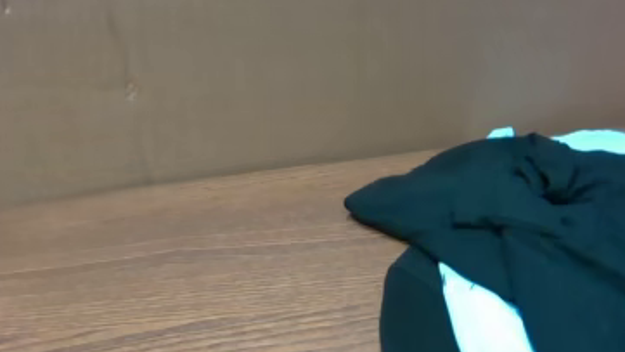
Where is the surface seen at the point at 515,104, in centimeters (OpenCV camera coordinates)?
(21.5, -7.6, 64.7)

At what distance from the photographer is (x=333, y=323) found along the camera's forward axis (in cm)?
39.5

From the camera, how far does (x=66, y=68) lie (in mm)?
560

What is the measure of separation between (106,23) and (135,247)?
22.6 centimetres

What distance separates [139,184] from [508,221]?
0.40m

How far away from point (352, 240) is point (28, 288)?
0.939 feet

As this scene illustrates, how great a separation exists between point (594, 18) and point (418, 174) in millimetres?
248

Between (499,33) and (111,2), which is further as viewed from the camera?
(499,33)

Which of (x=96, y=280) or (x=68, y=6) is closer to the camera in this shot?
(x=96, y=280)

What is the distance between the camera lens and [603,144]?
57.9 cm

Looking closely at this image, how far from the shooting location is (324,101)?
0.61 meters

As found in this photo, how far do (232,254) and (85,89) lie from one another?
25.1 cm

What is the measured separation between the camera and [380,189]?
0.53m

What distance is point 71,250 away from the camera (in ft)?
1.69

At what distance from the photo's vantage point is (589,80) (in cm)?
64.4

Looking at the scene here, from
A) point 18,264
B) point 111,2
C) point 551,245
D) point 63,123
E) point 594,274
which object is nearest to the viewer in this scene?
point 594,274

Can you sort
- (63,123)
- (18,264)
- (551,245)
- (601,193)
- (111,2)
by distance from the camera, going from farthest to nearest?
1. (63,123)
2. (111,2)
3. (18,264)
4. (601,193)
5. (551,245)

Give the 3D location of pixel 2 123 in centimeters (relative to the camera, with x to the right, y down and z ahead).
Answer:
(-34.2, -5.8, 57.9)

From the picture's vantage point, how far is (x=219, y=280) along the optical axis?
45.1 centimetres

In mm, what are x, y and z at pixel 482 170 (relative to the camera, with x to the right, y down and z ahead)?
(144, -4, 511)

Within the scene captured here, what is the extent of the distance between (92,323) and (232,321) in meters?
0.11

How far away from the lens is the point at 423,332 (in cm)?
36.5

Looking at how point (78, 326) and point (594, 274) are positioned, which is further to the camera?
point (78, 326)
